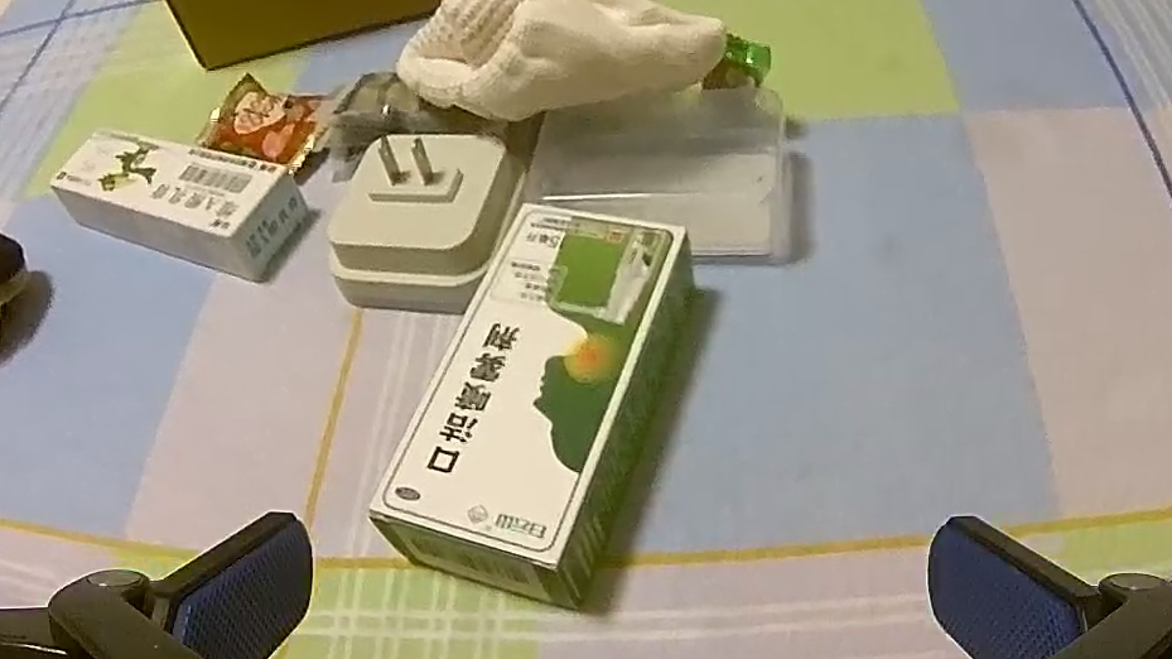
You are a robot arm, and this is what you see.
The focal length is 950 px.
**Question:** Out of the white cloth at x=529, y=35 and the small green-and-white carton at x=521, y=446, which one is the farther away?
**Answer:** the white cloth

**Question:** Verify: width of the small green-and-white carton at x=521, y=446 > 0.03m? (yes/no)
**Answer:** yes

